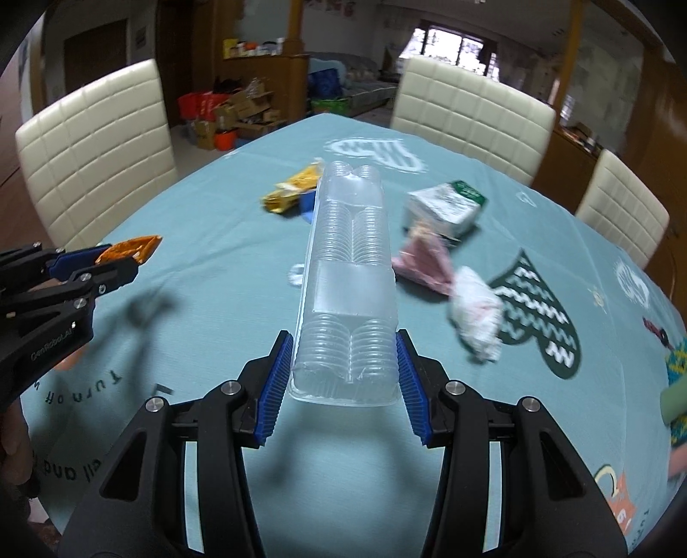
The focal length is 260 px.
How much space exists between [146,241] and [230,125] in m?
2.357

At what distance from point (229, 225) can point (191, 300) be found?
92mm

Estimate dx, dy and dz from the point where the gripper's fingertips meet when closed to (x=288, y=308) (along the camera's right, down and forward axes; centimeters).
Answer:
(-4.1, -1.2, 6.3)

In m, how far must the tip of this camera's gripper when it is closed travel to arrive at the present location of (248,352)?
0.075

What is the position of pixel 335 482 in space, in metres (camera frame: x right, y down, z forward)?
(-0.004, 0.117, 0.117)

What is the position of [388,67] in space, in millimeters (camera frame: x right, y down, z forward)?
(978, -4435, 4292)

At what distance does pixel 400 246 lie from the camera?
0.253 metres

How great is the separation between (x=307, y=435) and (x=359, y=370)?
0.229 ft

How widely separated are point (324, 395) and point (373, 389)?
2.1cm

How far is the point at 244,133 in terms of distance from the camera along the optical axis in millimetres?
1979

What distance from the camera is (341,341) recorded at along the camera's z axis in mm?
107

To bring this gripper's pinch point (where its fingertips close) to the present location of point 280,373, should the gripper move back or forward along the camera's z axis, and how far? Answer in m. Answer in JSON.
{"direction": "back", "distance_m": 0.038}

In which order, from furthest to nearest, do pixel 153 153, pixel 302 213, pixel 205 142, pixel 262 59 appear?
pixel 205 142 > pixel 262 59 > pixel 153 153 > pixel 302 213

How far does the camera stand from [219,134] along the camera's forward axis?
6.369ft

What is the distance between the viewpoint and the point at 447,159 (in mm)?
441

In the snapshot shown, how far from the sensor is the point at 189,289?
0.189 m

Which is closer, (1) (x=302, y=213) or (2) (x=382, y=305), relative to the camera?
(2) (x=382, y=305)

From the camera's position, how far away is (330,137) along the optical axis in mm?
430

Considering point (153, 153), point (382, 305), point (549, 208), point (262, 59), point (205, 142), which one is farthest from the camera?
point (205, 142)

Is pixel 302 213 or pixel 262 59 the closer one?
pixel 302 213

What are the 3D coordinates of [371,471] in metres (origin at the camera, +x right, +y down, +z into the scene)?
(0.017, 0.114, 0.123)

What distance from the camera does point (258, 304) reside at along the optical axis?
191mm

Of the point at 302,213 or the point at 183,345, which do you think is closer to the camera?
the point at 183,345

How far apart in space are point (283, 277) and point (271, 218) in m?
0.080

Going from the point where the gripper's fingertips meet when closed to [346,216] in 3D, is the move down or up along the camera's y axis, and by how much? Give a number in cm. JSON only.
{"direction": "up", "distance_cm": 7.2}

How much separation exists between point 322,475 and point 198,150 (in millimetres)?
2699

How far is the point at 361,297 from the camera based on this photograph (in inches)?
4.77
